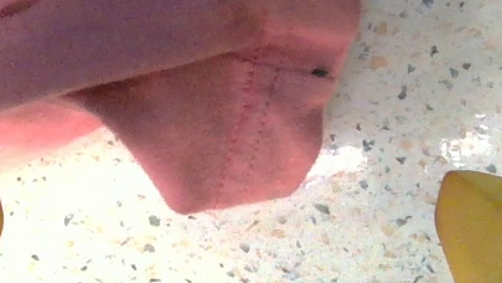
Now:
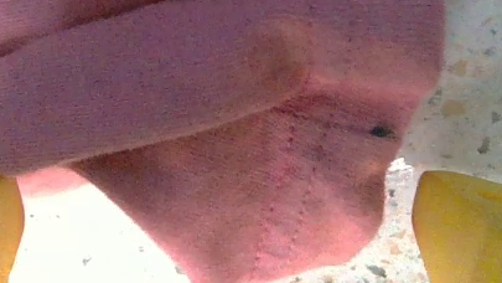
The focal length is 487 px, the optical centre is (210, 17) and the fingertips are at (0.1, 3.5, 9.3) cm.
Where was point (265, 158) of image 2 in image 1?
[229, 97]
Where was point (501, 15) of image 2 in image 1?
out of view
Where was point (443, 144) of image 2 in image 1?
[371, 93]
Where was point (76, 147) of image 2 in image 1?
[78, 79]
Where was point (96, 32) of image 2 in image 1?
out of view
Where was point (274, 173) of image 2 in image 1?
[236, 110]
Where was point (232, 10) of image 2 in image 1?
out of view
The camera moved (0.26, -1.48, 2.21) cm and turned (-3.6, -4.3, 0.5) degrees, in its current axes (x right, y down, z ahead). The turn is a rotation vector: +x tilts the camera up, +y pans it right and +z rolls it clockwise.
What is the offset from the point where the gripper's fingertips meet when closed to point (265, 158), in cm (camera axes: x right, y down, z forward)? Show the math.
Match in image 1: (229, 97)
Lens distortion: small
With the camera's turn undone = (229, 97) rotated by (3.6, 4.3, -0.5) degrees = (266, 66)
Parallax in y = 66 - 158 = -92 px
Pixels from centre = 66 - 17 = 49 px
Depth = (focal length · move down - pixels from centre · move ahead) / parallax = (487 · (-1.48) - 49 · 2.21) / (-92) = (-720.76 - 108.29) / (-92) = -829.05 / (-92) = 9.0 cm
Right of the camera = (x - centre x) · depth / focal length = (265 - 210) · 9.0 / 487 = 1.0 cm
Down from the camera = (y - centre y) · depth / focal length = (158 - 17) · 9.0 / 487 = 2.6 cm
Offset = (right, down, depth) - fingertips = (1.0, 2.6, 9.0) - (0.1, 3.5, 9.3) = (0.9, -0.9, -0.3) cm
Would the fingertips close on that exact spot? yes
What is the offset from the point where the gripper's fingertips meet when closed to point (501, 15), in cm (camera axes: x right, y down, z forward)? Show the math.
Match in image 1: out of view, so can't triangulate
Estimated depth ≈ 8.8 cm
Right of the camera = (x - centre x) · depth / focal length = (501 - 210) · 8.8 / 487 = 5.3 cm
Down from the camera = (y - centre y) · depth / focal length = (15 - 17) · 8.8 / 487 = 0.0 cm
Offset = (right, down, depth) - fingertips = (5.3, 0.0, 8.8) - (0.1, 3.5, 9.3) = (5.2, -3.5, -0.5) cm
Would the fingertips close on that exact spot? no
